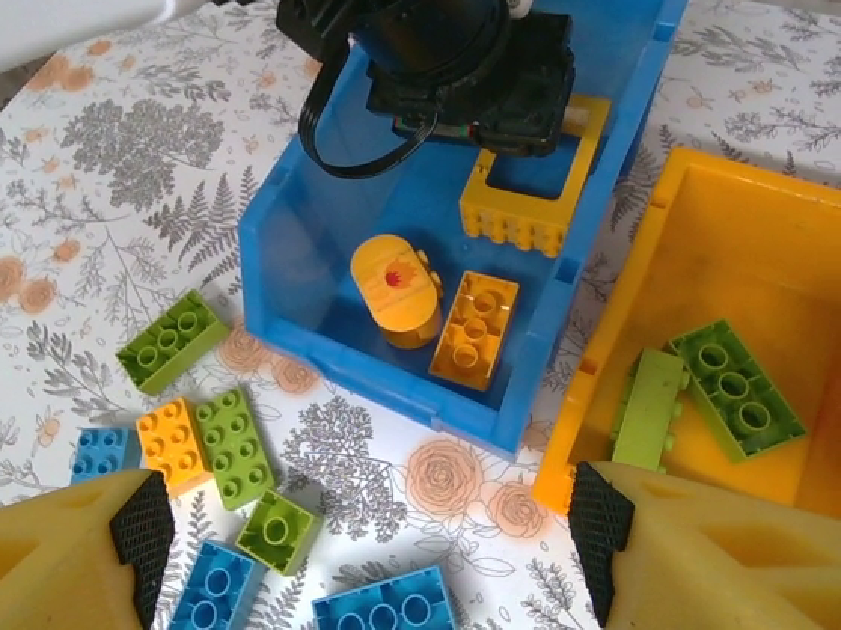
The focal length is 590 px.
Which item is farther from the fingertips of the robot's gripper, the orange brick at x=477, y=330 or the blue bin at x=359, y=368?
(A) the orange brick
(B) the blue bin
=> A
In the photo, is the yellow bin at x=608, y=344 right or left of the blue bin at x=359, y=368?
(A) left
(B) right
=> B
